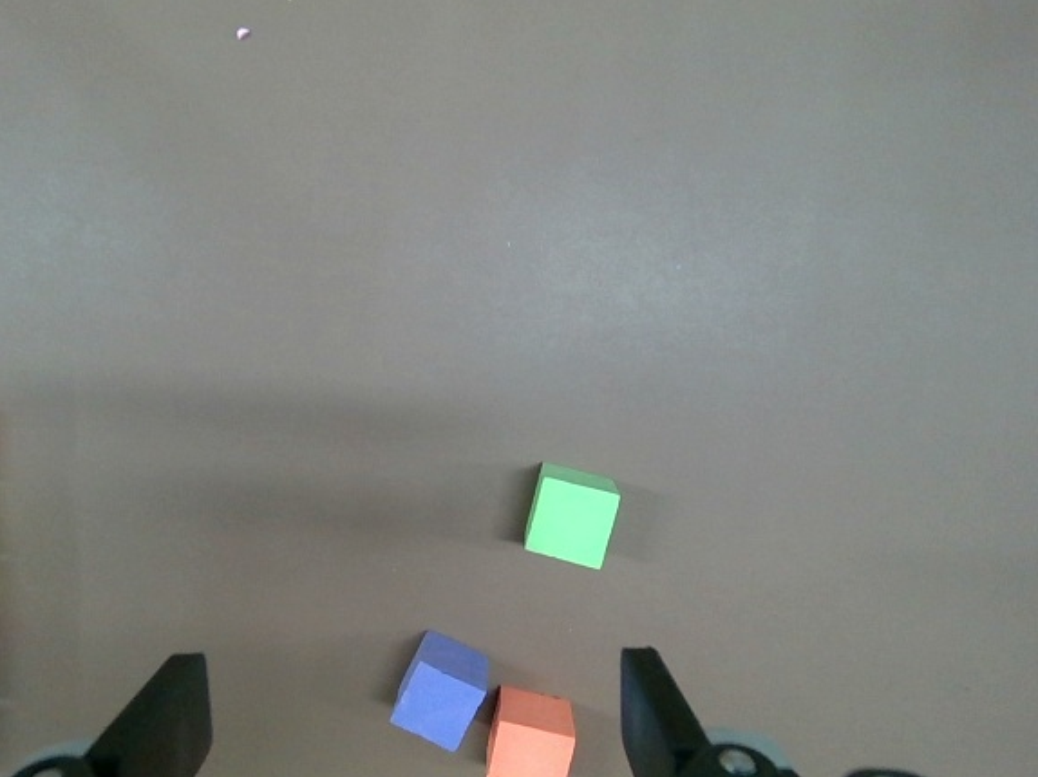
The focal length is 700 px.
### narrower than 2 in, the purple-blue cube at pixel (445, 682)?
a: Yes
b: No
b

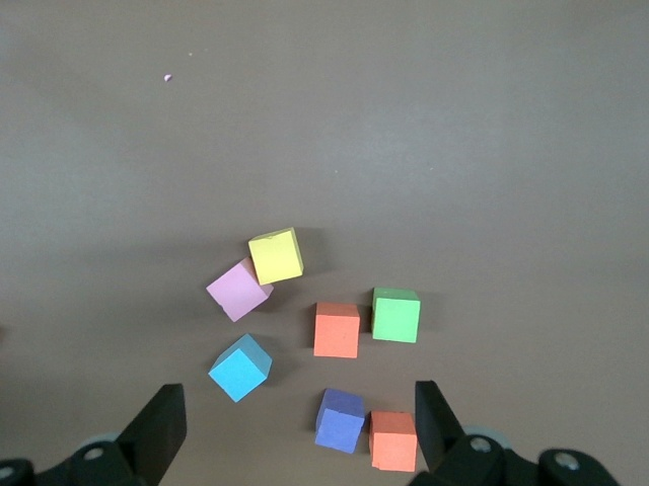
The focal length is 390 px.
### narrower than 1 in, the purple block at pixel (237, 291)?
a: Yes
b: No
b

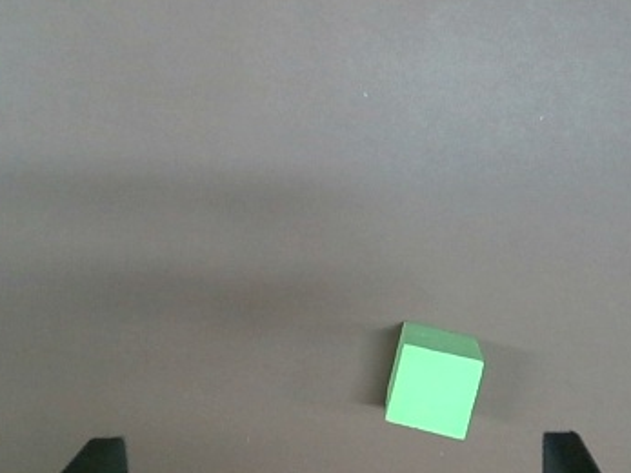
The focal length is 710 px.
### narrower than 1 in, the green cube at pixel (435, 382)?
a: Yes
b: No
b

